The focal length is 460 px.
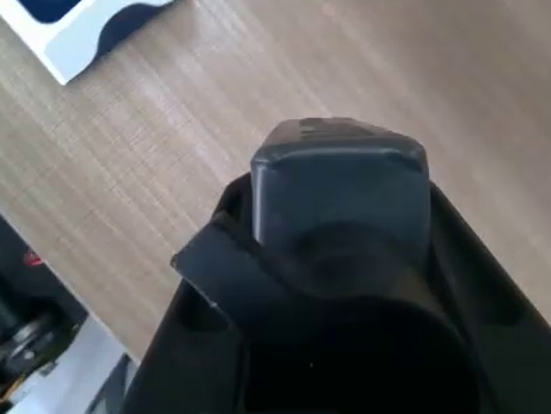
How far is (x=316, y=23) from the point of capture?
32.0 cm

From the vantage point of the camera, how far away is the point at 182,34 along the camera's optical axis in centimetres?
31.5

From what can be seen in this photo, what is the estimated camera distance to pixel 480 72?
0.322 metres

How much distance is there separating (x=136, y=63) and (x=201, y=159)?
0.078 meters

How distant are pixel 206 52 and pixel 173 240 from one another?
12.9cm

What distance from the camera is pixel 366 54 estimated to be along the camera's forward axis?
320 mm

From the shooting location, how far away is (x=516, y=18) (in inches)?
12.85

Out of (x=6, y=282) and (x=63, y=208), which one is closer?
(x=63, y=208)

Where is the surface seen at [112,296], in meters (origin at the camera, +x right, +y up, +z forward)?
(-0.105, -0.058, 0.300)

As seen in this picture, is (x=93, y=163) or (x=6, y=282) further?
(x=6, y=282)

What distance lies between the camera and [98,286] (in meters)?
0.300

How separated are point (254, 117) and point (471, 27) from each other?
169 mm

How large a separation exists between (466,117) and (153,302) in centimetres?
24.8

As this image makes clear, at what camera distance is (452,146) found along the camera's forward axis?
1.042 ft

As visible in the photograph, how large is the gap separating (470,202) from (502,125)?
0.198 feet

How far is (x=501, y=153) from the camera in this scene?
1.046 ft

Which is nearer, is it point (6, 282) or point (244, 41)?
point (244, 41)

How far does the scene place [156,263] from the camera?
0.302 meters

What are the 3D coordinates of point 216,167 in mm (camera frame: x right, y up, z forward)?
(-39, 26, 309)

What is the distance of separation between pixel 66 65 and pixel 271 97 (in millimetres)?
129

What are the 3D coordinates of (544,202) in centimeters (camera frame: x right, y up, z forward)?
(19.0, 0.3, 31.8)
